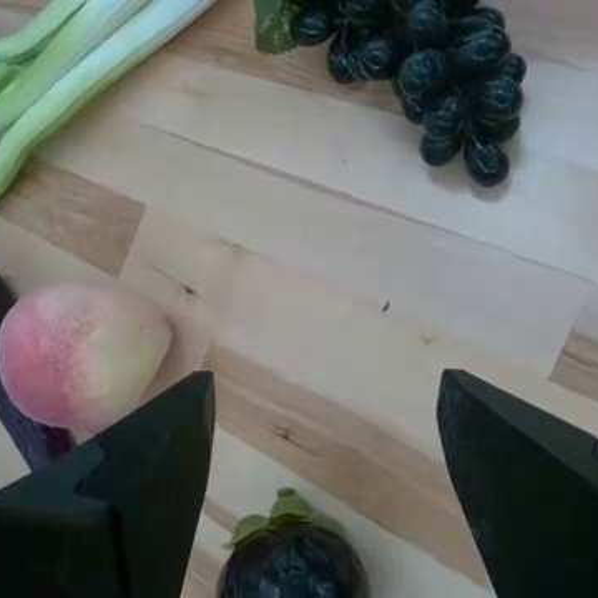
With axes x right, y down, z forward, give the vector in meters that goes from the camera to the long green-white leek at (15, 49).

(-0.165, -0.156, 0.332)

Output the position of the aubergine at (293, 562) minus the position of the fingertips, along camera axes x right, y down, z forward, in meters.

(-0.006, 0.084, 0.101)

